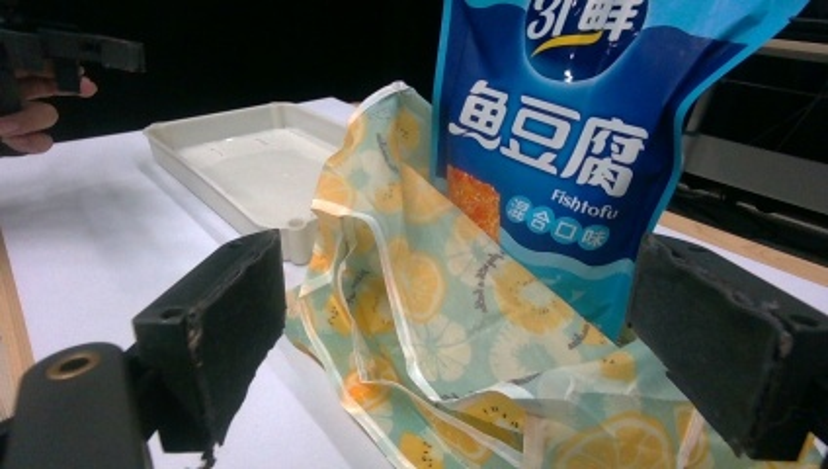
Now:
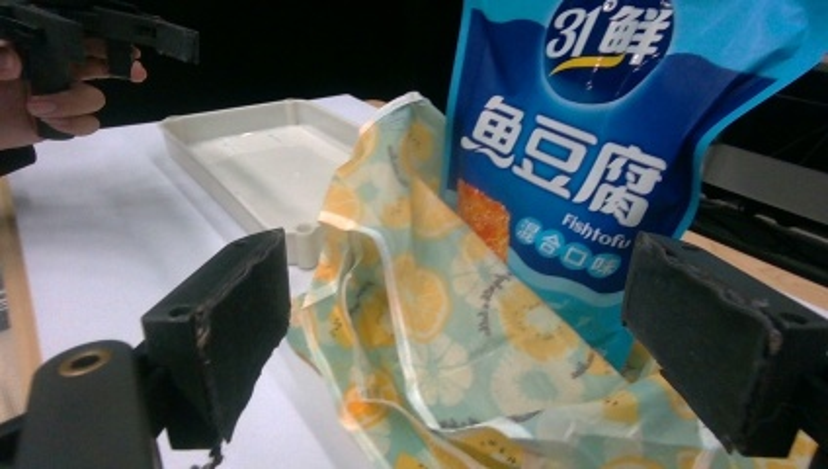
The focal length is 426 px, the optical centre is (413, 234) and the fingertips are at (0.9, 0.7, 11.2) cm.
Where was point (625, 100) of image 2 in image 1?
[606, 75]
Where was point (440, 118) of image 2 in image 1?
[426, 106]
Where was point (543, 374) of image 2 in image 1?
[541, 346]
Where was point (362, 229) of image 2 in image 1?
[355, 214]
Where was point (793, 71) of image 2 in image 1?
[762, 36]
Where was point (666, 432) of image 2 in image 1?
[663, 389]
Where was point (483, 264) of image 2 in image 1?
[476, 244]
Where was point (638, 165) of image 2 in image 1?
[621, 136]
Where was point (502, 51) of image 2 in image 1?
[484, 36]
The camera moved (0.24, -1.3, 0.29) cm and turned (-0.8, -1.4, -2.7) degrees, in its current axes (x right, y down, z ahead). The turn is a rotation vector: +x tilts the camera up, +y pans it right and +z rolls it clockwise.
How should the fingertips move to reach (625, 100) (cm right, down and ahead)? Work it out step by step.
In image 1: (606, 75)
Lens distortion: small
Corrected for the turn = (606, 75) rotated by (0.8, 1.4, 2.7) degrees = (627, 76)
Parallax in y = 76 − 100 = -24 px
Pixels from centre = 76 − 234 = -158 px
Depth = (focal length × move down − pixels from centre × move ahead) ÷ parallax = (426 × (-1.3) − (-158) × 0.29) ÷ (-24) = (-553.8 − (-45.82)) ÷ (-24) = -507.98 ÷ (-24) = 21.2 cm
Right of the camera ≈ 10.7 cm
Down from the camera ≈ -6.7 cm
Offset = (right, down, depth) − fingertips = (10.7, -6.7, 21.2) − (0.9, 0.7, 11.2) = (9.8, -7.4, 10.0) cm
Between the fingers? no
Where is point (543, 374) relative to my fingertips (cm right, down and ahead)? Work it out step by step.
In image 1: (541, 346)
Lens distortion: small
Corrected for the turn = (541, 346) rotated by (0.8, 1.4, 2.7) degrees = (547, 347)
Parallax in y = 347 − 374 = -27 px
Pixels from centre = 347 − 234 = 113 px
Depth = (focal length × move down − pixels from centre × move ahead) ÷ parallax = (426 × (-1.3) − 113 × 0.29) ÷ (-27) = (-553.8 − 32.77) ÷ (-27) = -586.57 ÷ (-27) = 21.7 cm
Right of the camera = (x − centre x) × depth ÷ focal length = (543 − 413) × 21.7 ÷ 426 = 6.6 cm
Down from the camera = (y − centre y) × depth ÷ focal length = (374 − 234) × 21.7 ÷ 426 = 7.1 cm
Offset = (right, down, depth) − fingertips = (6.6, 7.1, 21.7) − (0.9, 0.7, 11.2) = (5.7, 6.4, 10.5) cm
Between the fingers? no
